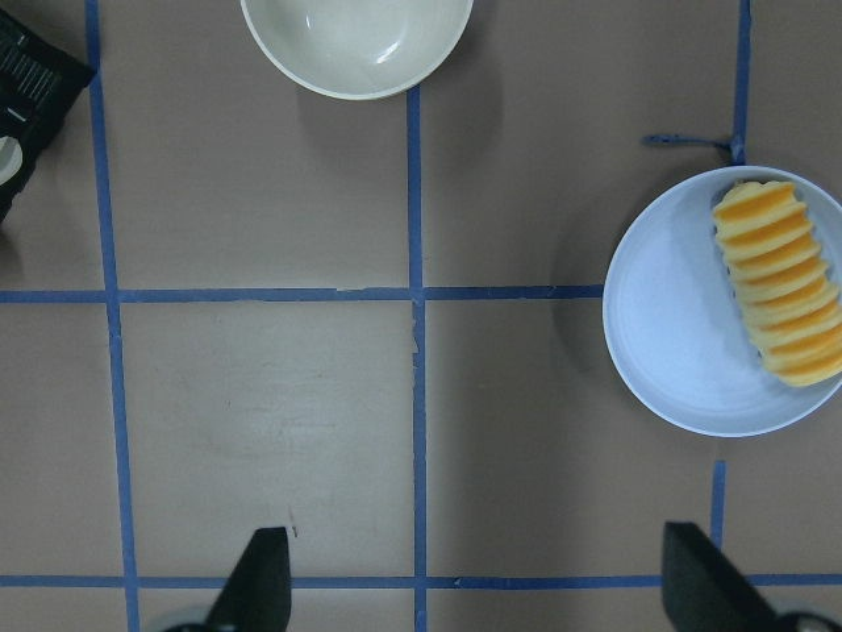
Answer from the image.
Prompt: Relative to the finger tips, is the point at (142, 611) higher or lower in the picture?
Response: Lower.

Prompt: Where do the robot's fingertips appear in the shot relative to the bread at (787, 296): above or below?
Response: Below.

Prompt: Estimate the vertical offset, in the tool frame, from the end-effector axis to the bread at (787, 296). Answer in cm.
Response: Up: 4.4 centimetres.

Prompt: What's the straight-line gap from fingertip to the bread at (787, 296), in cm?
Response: Approximately 36.5 centimetres.

